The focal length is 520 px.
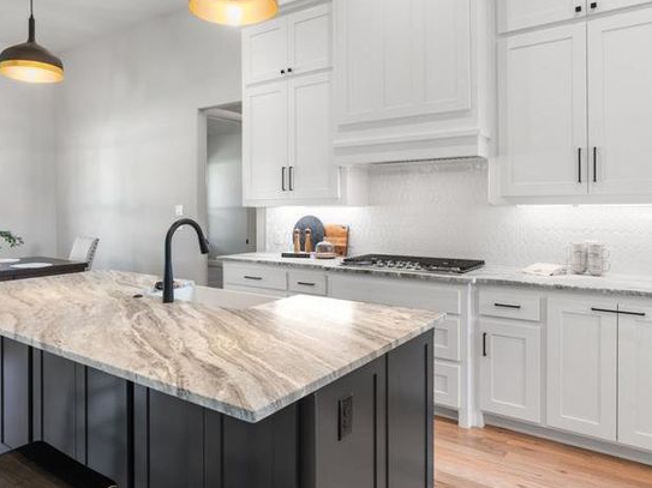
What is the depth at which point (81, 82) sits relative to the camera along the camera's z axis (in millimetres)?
6348

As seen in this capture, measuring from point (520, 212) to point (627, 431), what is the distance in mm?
1355

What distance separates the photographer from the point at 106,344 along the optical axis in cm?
151

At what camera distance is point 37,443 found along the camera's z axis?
1.57 m

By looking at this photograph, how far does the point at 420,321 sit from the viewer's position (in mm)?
1893

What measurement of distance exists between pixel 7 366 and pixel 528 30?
3198 mm

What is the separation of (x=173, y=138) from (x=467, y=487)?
14.0ft

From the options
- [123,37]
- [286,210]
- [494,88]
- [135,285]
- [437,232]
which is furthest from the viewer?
[123,37]

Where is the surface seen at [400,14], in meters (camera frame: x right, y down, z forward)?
(0.46, -1.44, 3.27)

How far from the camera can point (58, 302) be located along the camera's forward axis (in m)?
2.13

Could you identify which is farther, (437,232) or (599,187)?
(437,232)

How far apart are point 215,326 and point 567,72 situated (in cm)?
238

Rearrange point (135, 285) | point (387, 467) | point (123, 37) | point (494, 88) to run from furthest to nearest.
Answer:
1. point (123, 37)
2. point (494, 88)
3. point (135, 285)
4. point (387, 467)

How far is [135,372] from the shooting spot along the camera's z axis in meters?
1.27

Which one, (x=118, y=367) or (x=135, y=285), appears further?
(x=135, y=285)

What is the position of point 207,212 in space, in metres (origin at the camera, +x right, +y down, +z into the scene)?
(-1.24, -0.33, 5.35)

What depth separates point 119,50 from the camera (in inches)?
231

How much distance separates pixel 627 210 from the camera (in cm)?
314

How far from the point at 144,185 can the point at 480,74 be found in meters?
3.91

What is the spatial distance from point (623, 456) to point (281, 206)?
276 centimetres

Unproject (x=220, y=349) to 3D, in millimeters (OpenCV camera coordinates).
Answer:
(-306, 301, 1502)

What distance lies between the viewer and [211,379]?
4.04 ft

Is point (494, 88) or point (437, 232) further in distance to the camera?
point (437, 232)
